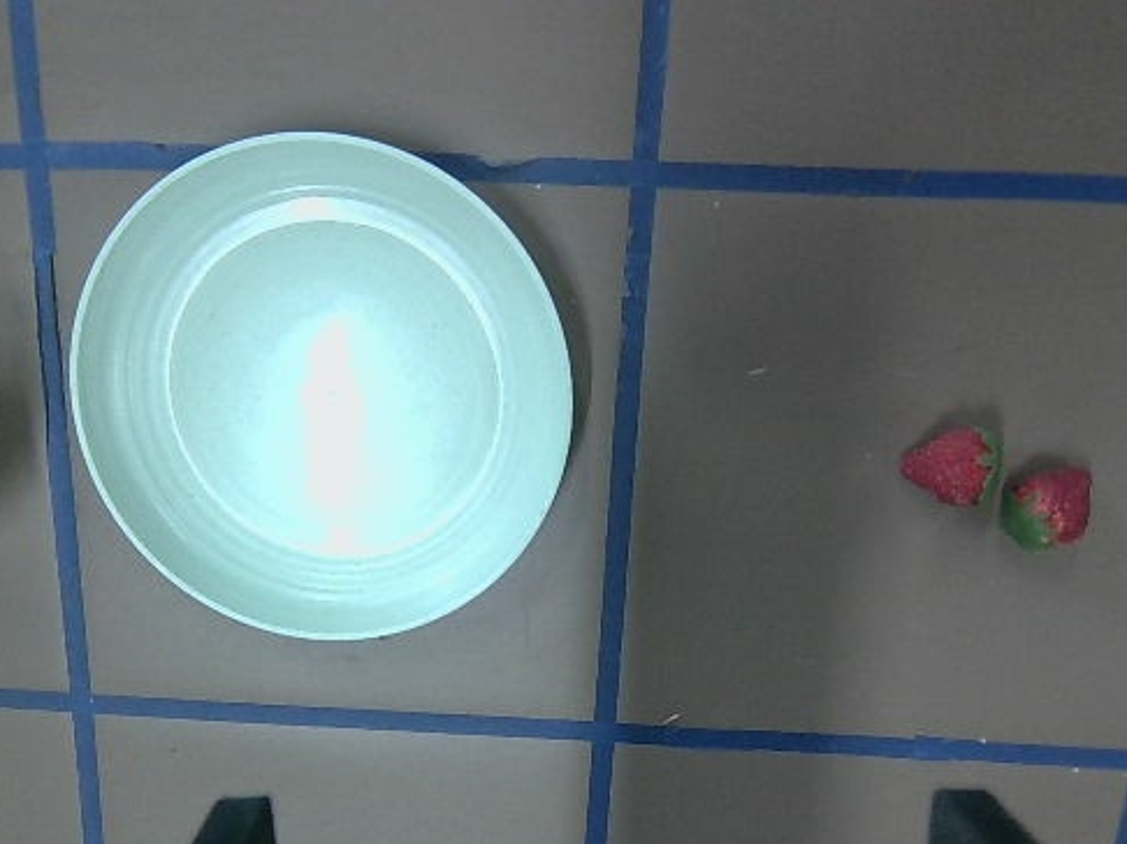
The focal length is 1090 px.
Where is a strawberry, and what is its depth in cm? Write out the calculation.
Position in the image: (958, 462)
Edge pixels: (900, 466), (1000, 466)
Size in pixels = 1000 - 900 = 100 px
Physical size ≈ 3.7 cm
Distance from the camera = focal length × physical size / size in pixels = 1090 × 3.7 / 100 = 40.3 cm
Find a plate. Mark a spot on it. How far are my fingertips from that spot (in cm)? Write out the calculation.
Where the fingertips would meet: at (599, 813), depth ≈ 15.9 cm
Plate: at (321, 362), depth ≈ 43.6 cm
Forward = object depth - fingertip depth = 43.6 - 15.9 = 27.7 cm
Right of the fingertips ≈ -9.2 cm
Down from the fingertips ≈ -11.4 cm
Straight-line distance = √(forward² + right² + down²) = √(27.7² + (-9.2)² + (-11.4)²) = 31.3 cm
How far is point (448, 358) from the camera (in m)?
0.43
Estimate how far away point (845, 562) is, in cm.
45.6
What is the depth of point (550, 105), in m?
0.41
